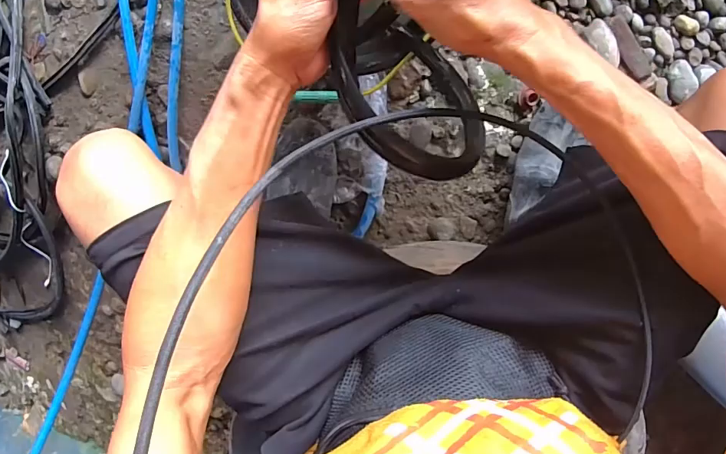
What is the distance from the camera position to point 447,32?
0.24 meters

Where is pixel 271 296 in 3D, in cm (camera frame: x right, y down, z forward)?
(-7.5, 5.7, 38.1)

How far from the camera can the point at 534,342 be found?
1.211 feet

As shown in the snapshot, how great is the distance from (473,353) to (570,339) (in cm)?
7.9

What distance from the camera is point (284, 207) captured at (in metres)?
0.42

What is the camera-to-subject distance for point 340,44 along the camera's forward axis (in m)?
0.30

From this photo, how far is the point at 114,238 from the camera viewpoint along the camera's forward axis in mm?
316

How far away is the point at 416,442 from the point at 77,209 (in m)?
0.29

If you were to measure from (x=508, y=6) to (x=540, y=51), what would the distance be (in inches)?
1.22

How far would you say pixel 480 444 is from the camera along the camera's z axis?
24.9 centimetres

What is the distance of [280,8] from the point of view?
0.26 metres

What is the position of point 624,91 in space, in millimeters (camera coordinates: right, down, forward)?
(150, -76, 232)

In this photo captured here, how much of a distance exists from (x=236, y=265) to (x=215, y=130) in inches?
3.60

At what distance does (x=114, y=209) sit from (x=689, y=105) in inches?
17.87

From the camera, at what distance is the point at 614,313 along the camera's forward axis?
31.4cm

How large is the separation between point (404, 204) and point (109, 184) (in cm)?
49.9

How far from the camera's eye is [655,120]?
0.749 ft

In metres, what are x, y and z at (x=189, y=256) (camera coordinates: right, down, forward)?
(-0.112, 0.020, 0.288)
